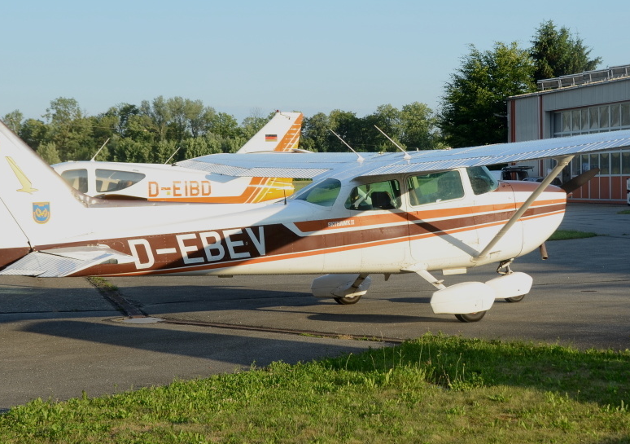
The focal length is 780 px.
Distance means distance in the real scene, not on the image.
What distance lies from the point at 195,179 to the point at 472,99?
53100 millimetres

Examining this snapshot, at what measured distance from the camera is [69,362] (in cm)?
846

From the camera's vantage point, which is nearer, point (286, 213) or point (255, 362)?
point (255, 362)

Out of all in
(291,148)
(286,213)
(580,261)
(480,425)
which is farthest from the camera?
(291,148)

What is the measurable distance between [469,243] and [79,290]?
303 inches

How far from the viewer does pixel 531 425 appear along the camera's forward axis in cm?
546

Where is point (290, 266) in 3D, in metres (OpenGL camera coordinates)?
(-0.32, -0.60, -10.47)

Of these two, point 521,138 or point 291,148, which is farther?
point 521,138

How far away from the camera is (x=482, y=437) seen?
5.30 meters

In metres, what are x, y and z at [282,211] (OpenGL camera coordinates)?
(-0.44, 0.14, -10.46)

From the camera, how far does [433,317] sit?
10.8 meters

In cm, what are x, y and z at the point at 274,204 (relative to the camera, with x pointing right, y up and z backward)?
(-55, 23, -1068)

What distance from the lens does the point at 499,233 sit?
35.3ft

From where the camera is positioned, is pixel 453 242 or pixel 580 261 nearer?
pixel 453 242

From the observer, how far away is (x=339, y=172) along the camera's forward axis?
36.2ft

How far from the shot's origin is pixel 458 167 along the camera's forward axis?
10.2 meters

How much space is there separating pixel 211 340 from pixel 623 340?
478 centimetres

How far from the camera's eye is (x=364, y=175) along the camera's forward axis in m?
10.5

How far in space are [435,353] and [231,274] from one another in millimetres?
3548

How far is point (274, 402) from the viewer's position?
635cm

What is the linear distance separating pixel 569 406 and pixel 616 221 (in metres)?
24.8

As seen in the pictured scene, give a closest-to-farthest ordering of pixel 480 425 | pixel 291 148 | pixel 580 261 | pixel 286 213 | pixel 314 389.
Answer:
pixel 480 425 < pixel 314 389 < pixel 286 213 < pixel 580 261 < pixel 291 148

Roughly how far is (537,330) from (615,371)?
8.51ft
